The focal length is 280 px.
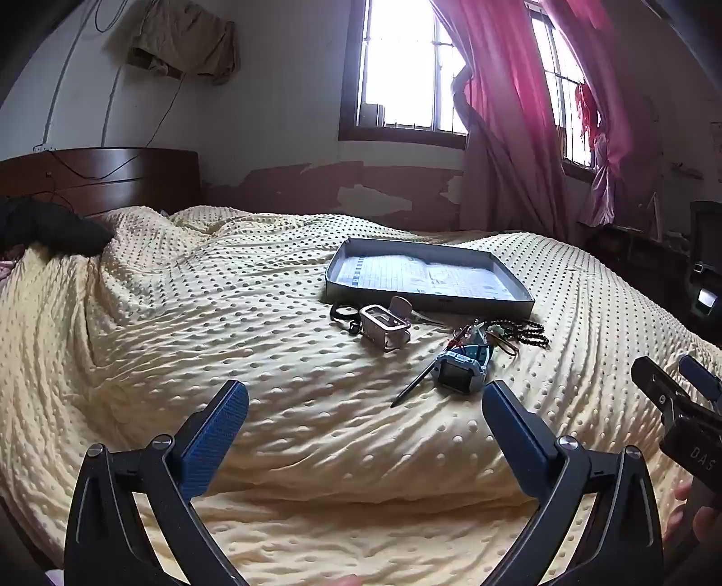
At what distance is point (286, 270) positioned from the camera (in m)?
0.492

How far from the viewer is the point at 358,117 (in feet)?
3.910

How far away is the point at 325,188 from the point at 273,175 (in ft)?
0.994

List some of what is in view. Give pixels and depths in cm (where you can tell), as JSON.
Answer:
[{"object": "thin dark stick", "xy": [413, 383], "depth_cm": 26.7}, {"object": "blue watch", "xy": [460, 368], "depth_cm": 26.3}, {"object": "bedspread", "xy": [226, 338], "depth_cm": 28.2}, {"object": "shallow grey tray", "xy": [526, 301], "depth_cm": 39.3}, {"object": "pink watch", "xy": [384, 327], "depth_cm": 29.6}, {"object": "dark garment", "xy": [50, 226]}]

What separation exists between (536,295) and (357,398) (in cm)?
43.8

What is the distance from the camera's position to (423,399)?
0.253m

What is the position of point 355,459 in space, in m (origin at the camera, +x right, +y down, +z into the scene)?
(-0.006, 0.122, 0.194)

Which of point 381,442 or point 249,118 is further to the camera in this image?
point 249,118

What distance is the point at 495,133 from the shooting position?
108.0cm

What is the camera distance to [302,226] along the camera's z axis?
2.566 ft

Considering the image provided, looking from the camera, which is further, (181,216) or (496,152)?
(496,152)

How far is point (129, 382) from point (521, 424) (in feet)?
1.081

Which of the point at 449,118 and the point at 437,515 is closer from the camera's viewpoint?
the point at 437,515

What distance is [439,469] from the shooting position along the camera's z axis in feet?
0.628

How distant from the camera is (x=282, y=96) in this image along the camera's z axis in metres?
1.145

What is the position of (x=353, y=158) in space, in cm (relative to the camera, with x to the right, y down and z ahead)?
(-4.8, -72.4, 125.1)

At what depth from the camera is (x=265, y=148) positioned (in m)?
1.268

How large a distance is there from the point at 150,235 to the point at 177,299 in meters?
0.411
